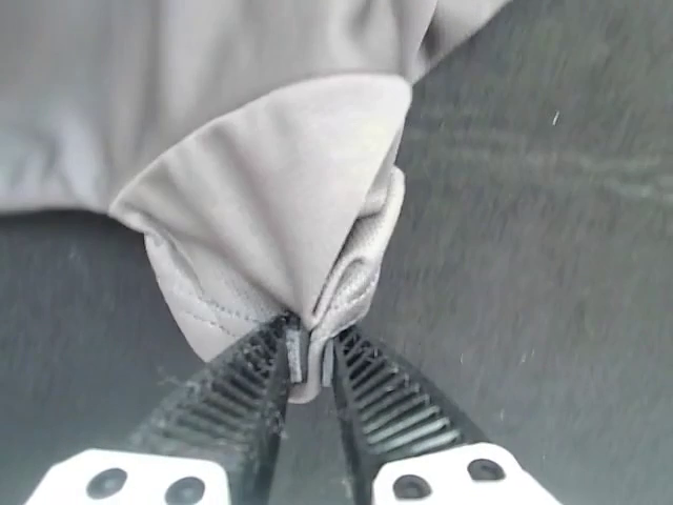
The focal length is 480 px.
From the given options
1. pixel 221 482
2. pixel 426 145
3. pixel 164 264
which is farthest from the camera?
pixel 426 145

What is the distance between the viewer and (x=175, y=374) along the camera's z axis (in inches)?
8.21

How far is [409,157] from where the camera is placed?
0.187 metres

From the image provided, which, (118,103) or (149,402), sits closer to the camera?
(118,103)

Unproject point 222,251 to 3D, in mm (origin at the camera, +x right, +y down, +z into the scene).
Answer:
(-32, 2, 140)

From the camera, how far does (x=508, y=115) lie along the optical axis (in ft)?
0.605

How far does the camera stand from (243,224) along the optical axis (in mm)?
137

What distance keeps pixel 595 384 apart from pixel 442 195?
0.370 ft

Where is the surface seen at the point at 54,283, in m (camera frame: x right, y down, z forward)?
(-0.114, 0.015, 0.198)

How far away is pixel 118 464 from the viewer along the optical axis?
0.076 metres

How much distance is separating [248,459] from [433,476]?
0.103 feet

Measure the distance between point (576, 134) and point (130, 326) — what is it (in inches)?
7.75

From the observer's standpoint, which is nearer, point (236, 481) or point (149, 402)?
point (236, 481)

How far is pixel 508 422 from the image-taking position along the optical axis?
0.717 ft

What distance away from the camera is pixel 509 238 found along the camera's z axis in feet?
0.646

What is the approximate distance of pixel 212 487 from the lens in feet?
0.238

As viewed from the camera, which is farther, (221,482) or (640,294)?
(640,294)

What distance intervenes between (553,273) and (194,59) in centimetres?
16.1

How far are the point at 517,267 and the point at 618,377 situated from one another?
7.2cm

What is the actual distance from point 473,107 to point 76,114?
145mm

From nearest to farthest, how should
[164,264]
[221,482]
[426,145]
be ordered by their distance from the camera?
[221,482] < [164,264] < [426,145]

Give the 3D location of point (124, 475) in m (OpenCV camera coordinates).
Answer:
(-0.032, 0.036, 0.075)

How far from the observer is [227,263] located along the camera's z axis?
5.55 inches
